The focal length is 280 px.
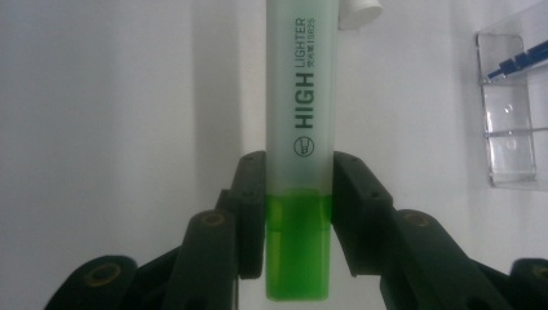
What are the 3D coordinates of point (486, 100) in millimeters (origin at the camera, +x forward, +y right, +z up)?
(222, 169, 44)

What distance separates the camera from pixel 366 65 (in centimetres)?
18.8

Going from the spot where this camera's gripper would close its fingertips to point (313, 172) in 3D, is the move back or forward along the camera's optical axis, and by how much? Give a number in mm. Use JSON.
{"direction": "back", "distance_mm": 33}

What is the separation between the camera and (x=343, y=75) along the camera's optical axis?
0.596ft

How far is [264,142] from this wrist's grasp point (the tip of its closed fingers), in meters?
0.05

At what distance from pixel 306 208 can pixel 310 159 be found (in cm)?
1.4

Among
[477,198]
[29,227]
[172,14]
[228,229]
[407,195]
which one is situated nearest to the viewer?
[228,229]

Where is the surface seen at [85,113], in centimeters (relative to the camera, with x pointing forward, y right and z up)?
(13.4, -9.0, 2.0)

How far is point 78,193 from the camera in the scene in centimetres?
13.1

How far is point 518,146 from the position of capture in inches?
9.20

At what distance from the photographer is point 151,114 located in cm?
14.3

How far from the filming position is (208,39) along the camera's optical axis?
15.4cm

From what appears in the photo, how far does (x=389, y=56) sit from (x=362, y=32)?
0.03 metres

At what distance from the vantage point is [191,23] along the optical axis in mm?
152

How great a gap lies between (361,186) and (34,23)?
0.16m

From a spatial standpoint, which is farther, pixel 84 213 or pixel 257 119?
pixel 257 119

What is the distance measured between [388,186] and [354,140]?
0.04 meters

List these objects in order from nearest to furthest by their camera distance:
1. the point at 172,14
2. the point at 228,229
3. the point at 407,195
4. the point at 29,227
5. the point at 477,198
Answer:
the point at 228,229 < the point at 29,227 < the point at 172,14 < the point at 407,195 < the point at 477,198

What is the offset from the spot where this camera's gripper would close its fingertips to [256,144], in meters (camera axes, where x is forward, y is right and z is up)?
(0.049, -0.019, 0.013)

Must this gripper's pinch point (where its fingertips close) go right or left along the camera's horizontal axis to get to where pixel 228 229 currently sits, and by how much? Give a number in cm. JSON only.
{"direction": "left", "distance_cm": 1.9}

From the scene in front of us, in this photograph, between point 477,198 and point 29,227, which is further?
point 477,198

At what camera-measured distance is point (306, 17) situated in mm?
76

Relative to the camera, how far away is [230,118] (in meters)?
0.16

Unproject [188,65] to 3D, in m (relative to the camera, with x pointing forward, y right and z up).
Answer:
(0.150, -0.046, 0.048)

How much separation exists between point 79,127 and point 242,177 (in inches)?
3.95

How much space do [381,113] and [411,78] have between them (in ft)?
0.12

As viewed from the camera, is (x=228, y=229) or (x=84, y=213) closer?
(x=228, y=229)
